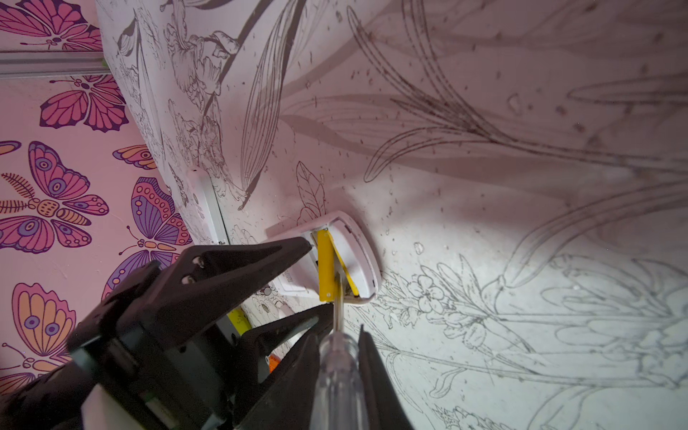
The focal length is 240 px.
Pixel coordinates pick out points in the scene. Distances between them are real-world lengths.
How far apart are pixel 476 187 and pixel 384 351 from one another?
13.9 cm

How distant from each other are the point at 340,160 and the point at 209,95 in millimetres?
168

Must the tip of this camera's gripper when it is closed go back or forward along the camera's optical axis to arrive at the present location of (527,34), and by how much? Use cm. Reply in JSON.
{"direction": "back", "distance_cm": 2.6}

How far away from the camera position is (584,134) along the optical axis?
0.223 ft

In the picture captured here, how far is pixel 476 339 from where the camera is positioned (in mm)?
119

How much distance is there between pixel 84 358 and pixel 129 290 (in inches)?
1.20

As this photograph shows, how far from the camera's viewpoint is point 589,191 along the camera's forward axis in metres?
0.072

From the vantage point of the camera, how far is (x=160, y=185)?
619 mm

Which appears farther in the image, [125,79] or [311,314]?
[125,79]

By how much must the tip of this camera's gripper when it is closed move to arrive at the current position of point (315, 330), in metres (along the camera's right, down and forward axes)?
(-0.014, 0.023, 0.063)

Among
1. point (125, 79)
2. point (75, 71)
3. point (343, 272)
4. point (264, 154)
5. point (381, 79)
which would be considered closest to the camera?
point (381, 79)

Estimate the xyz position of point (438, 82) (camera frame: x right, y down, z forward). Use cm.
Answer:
(3.7, -4.3, 8.9)

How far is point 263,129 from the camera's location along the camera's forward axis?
0.600ft

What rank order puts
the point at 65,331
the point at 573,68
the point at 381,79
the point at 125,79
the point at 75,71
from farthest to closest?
the point at 75,71
the point at 65,331
the point at 125,79
the point at 381,79
the point at 573,68

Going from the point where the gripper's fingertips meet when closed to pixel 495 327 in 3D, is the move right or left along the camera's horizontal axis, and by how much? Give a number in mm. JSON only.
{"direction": "right", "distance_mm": 72}

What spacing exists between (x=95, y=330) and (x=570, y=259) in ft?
0.598

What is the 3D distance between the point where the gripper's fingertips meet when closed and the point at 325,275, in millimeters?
57

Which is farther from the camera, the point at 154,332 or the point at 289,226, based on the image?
the point at 289,226

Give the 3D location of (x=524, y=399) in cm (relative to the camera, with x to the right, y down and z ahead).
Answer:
(8.7, 8.2, 11.2)

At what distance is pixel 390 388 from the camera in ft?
0.197

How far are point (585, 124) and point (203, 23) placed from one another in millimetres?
239

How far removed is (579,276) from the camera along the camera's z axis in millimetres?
81

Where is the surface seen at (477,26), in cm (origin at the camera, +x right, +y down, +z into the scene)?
(4.4, -5.3, 7.6)

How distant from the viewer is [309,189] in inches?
6.73

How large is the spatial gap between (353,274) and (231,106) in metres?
0.166

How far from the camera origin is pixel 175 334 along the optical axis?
0.109 m

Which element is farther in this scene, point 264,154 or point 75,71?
point 75,71
